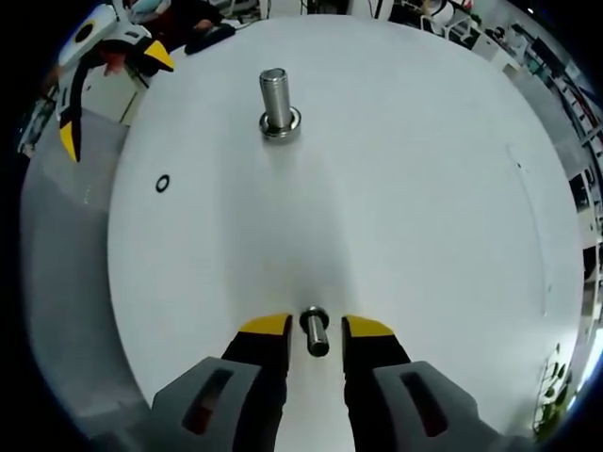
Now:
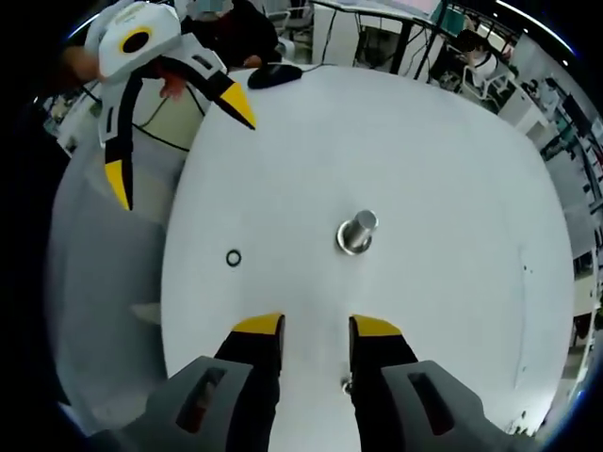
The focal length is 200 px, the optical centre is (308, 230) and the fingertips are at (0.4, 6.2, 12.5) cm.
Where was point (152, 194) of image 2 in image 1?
[100, 164]
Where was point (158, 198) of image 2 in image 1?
[106, 167]
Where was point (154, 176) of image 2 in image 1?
[102, 151]
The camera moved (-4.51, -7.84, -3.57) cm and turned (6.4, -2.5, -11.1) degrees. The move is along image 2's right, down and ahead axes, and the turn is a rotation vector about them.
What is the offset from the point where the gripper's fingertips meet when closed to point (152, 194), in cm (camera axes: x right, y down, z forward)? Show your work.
In image 1: (100, 164)
Lens distortion: too large to triangulate
Depth by eye ≈ 20.8 cm
Right of the camera ≈ -21.3 cm
Down from the camera ≈ -4.9 cm
From the fingertips = (right, down, depth) − fingertips = (-21.3, -4.9, 20.8) − (0.4, 6.2, 12.5) = (-21.7, -11.1, 8.3) cm
If I closed now, would that point be between the fingertips? no
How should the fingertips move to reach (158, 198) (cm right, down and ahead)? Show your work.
In image 1: (106, 167)
Lens distortion: too large to triangulate
Depth by eye ≈ 21.9 cm
Right of the camera ≈ -20.9 cm
Down from the camera ≈ -4.5 cm
From the fingertips = (right, down, depth) − fingertips = (-20.9, -4.5, 21.9) − (0.4, 6.2, 12.5) = (-21.3, -10.7, 9.4) cm
If I closed now, would that point be between the fingertips? no
